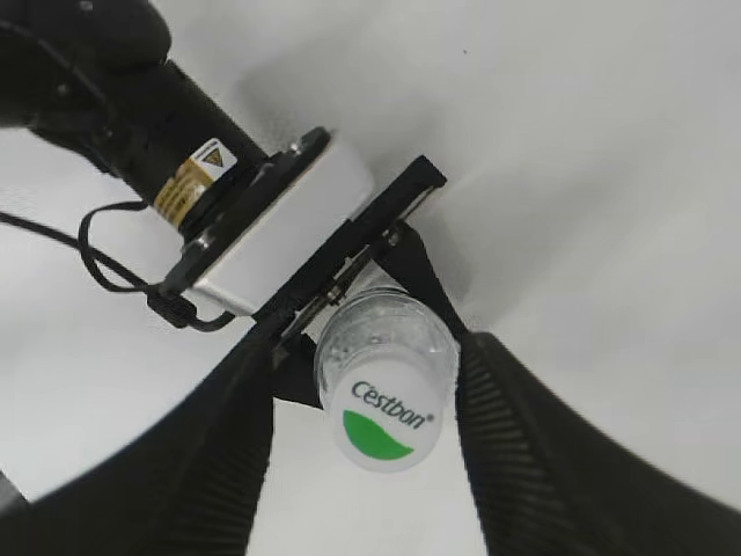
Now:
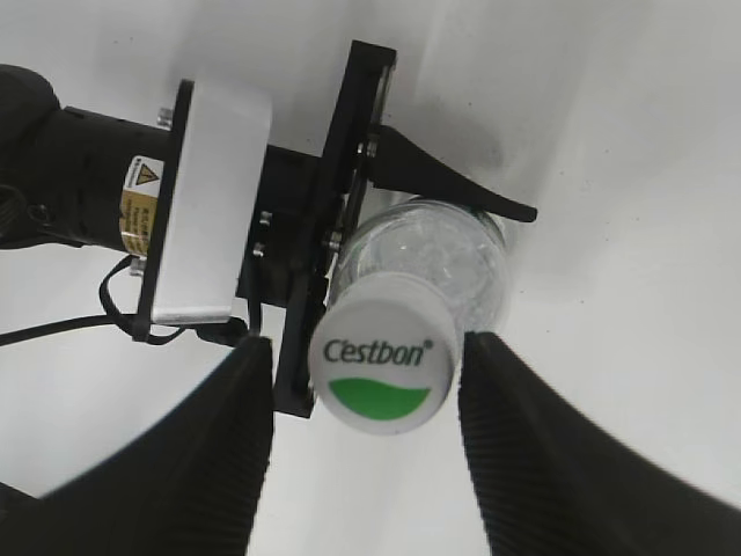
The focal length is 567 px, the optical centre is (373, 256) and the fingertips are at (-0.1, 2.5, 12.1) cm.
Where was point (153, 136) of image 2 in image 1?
[233, 129]
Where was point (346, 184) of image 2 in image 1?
[355, 252]
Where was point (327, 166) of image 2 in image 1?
[352, 232]
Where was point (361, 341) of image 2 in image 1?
[384, 392]
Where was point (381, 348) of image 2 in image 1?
[396, 405]
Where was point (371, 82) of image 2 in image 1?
[415, 191]
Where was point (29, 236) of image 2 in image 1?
[70, 141]
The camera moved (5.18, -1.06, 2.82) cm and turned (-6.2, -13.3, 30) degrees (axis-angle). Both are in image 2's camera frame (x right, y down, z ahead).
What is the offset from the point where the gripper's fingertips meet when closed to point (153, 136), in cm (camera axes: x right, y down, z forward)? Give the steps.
In image 1: (233, 129)
Lens distortion: small
With the camera's turn undone = (233, 129) rotated by (6.2, 13.3, -30) degrees = (301, 125)
Parallax in x = 301 − 153 = 148 px
Pixels from centre = 301 − 373 = -72 px
Depth = (focal length × move right − pixels from centre × move ahead) ÷ parallax = (567 × 5.18 − (-72) × 2.82) ÷ 148 = (2937.06 − (-203.04)) ÷ 148 = 3140.1 ÷ 148 = 21.2 cm
Right of the camera = (x − centre x) × depth ÷ focal length = (153 − 373) × 21.2 ÷ 567 = -8.2 cm
Down from the camera = (y − centre y) × depth ÷ focal length = (136 − 256) × 21.2 ÷ 567 = -4.5 cm
Offset = (right, down, depth) − fingertips = (-8.2, -4.5, 21.2) − (-0.1, 2.5, 12.1) = (-8.1, -7.0, 9.1) cm
Would closing now pinch that exact spot? no
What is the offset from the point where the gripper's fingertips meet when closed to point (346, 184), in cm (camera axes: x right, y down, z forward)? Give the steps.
In image 1: (355, 252)
Lens distortion: small
With the camera's turn undone = (355, 252) rotated by (6.2, 13.3, -30) degrees = (467, 168)
Parallax in x = 467 − 346 = 121 px
Pixels from centre = 467 − 373 = 94 px
Depth = (focal length × move right − pixels from centre × move ahead) ÷ parallax = (567 × 5.18 − 94 × 2.82) ÷ 121 = (2937.06 − 265.08) ÷ 121 = 2671.98 ÷ 121 = 22.1 cm
Right of the camera = (x − centre x) × depth ÷ focal length = (346 − 373) × 22.1 ÷ 567 = -1.1 cm
Down from the camera = (y − centre y) × depth ÷ focal length = (184 − 256) × 22.1 ÷ 567 = -2.8 cm
Offset = (right, down, depth) − fingertips = (-1.1, -2.8, 22.1) − (-0.1, 2.5, 12.1) = (-1.0, -5.3, 10.0) cm
Would closing now pinch that exact spot? no
